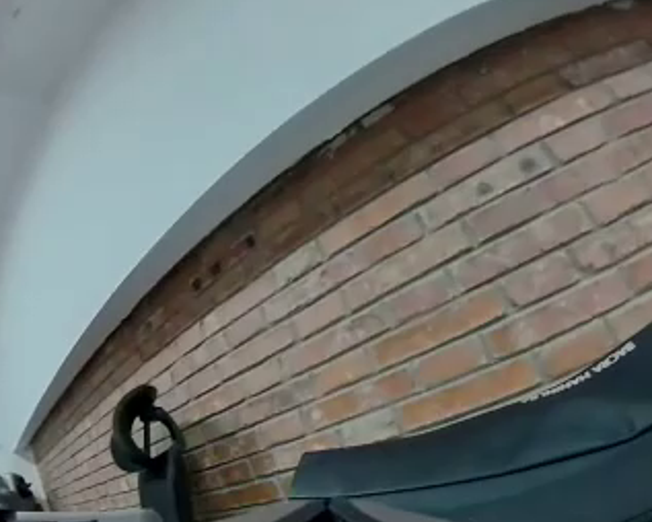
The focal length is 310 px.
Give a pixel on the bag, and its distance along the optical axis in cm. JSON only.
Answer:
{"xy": [605, 457], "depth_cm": 9.5}

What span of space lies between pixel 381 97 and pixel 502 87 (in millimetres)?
219

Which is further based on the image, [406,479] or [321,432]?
[321,432]

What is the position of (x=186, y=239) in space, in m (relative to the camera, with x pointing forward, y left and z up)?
(0.678, 0.310, 0.058)

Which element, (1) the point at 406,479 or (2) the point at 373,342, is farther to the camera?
(2) the point at 373,342

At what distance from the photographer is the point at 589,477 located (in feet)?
0.31

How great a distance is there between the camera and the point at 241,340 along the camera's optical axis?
2.137ft

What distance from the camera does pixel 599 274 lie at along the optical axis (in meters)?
0.38

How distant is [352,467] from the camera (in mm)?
188

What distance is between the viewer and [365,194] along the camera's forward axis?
0.59 metres

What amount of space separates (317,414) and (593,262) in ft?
1.75

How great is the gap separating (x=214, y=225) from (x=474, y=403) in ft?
2.04

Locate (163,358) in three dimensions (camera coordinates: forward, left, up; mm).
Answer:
(775, 456, -251)

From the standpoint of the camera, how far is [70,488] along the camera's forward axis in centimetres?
106.7

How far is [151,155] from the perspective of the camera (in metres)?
0.67

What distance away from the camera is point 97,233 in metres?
0.73

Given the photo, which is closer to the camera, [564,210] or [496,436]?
[496,436]

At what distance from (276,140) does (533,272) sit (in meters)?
0.47
